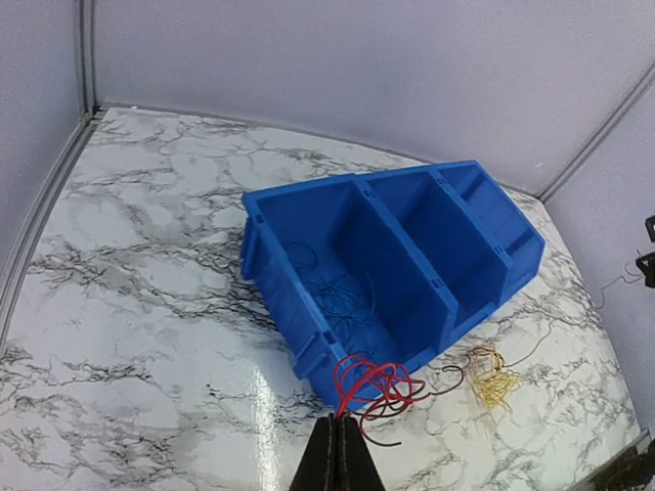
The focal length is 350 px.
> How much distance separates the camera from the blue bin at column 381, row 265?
41.5 centimetres
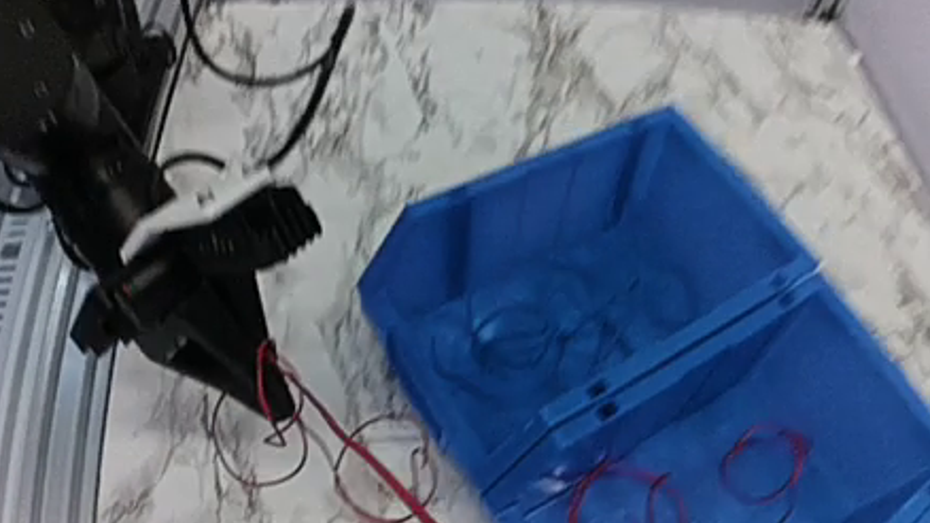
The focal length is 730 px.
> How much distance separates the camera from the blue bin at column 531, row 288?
51.7 centimetres
